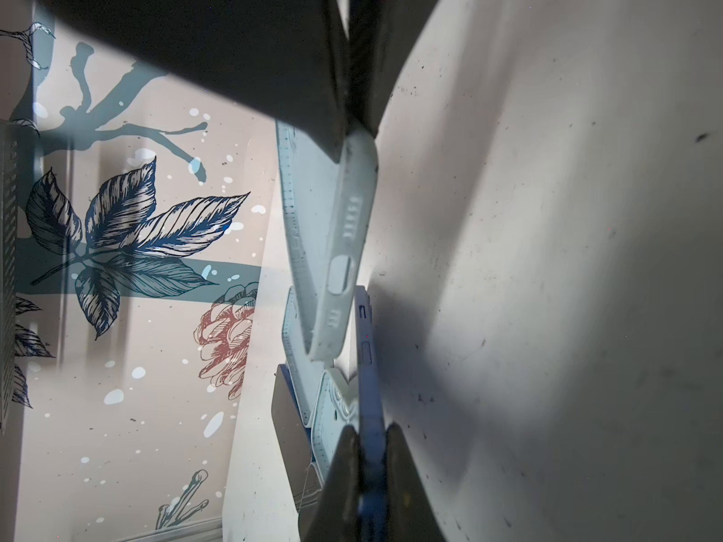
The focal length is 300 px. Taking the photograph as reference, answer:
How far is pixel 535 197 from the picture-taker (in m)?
0.12

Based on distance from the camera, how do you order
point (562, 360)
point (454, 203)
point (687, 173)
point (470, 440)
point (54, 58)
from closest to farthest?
point (687, 173) → point (562, 360) → point (470, 440) → point (454, 203) → point (54, 58)

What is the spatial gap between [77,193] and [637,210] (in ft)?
2.35

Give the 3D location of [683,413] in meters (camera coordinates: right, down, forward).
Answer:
(0.083, 0.034, 0.077)

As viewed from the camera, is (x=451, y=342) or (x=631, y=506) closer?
(x=631, y=506)

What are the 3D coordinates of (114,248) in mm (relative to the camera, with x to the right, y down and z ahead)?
(-448, -38, 565)

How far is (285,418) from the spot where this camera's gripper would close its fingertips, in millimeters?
299

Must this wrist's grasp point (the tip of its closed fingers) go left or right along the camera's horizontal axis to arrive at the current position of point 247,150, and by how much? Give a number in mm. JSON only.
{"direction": "left", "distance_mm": 224}

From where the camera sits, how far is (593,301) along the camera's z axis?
0.316 feet

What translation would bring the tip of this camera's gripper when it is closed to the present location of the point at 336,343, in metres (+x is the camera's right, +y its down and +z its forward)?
(-0.010, -0.028, 0.001)

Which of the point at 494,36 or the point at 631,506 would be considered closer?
the point at 631,506

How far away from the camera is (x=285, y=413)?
0.36 m

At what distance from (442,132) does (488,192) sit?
0.179ft

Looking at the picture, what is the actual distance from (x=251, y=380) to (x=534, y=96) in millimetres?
630

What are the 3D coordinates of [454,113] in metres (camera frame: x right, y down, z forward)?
(0.051, -0.080, 0.164)

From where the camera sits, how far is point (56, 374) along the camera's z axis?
1.909 ft

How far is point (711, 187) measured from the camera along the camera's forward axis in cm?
7.5

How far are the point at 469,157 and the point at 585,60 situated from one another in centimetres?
5.5

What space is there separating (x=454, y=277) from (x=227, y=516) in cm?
81.0

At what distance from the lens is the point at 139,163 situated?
1.789 ft

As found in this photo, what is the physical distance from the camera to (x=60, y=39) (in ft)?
1.53

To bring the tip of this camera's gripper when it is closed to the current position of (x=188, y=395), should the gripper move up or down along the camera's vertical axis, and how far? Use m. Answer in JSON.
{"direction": "down", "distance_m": 0.206}

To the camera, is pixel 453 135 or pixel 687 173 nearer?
pixel 687 173

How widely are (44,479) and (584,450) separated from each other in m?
0.92

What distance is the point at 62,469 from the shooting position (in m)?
0.62

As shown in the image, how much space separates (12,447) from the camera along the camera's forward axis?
58.2 cm

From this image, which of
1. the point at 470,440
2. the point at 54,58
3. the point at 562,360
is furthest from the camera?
the point at 54,58
